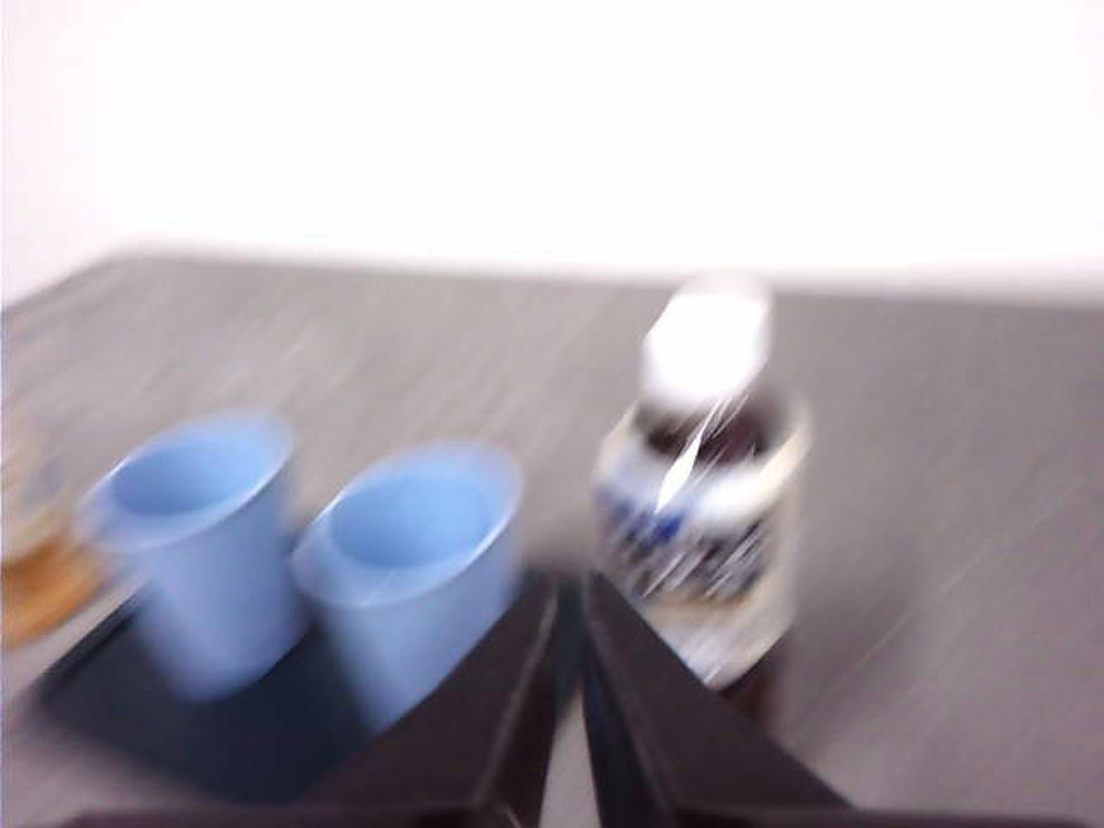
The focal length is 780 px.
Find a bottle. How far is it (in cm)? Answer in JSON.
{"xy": [699, 466], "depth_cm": 22.5}
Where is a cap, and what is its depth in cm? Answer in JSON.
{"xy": [708, 345], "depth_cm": 22.2}
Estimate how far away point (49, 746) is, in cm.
37.4
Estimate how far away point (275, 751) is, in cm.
36.0
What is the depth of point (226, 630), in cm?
37.4
